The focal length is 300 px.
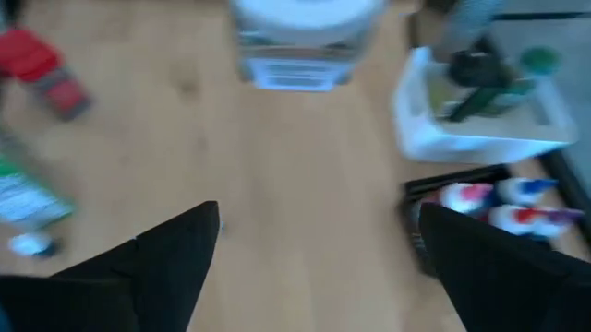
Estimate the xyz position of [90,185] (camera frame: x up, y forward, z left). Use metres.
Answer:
(-0.024, 0.334, 0.229)

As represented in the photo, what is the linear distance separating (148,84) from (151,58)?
46 millimetres

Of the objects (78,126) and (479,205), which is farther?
(78,126)

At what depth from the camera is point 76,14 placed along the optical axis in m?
0.433

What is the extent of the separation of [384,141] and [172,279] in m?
0.385

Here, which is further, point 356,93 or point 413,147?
point 356,93

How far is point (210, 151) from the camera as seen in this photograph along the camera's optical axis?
14.71 inches

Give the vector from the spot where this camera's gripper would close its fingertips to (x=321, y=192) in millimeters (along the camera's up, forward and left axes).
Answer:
(-16, 265, -24)

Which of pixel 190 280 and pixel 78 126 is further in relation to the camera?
pixel 78 126

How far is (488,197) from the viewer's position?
1.078 feet

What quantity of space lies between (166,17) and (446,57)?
431mm

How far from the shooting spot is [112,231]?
0.318 m

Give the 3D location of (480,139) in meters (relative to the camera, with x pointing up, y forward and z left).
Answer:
(0.029, 0.353, -0.220)

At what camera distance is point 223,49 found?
1.464ft

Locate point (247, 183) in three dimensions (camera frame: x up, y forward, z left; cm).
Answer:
(-2.3, 36.4, 5.7)

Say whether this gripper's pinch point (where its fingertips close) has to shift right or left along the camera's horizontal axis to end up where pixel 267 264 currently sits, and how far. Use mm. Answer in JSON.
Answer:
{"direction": "left", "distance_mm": 40}

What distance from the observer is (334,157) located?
39.8 cm

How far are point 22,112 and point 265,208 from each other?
1.034ft

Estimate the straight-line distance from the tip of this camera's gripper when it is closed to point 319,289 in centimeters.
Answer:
24.6

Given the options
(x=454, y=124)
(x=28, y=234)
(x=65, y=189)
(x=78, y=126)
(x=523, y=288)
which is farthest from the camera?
(x=454, y=124)

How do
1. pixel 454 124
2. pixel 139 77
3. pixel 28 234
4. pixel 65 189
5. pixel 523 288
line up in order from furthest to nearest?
pixel 454 124 > pixel 139 77 > pixel 65 189 > pixel 28 234 > pixel 523 288

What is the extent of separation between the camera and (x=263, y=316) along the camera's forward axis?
0.306 meters

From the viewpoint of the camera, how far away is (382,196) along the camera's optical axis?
0.384 metres

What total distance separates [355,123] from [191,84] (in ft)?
0.766

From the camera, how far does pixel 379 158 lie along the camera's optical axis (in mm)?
408

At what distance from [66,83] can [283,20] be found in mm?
363

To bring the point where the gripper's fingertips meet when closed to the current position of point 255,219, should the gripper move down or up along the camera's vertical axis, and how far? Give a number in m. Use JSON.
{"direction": "down", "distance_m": 0.045}
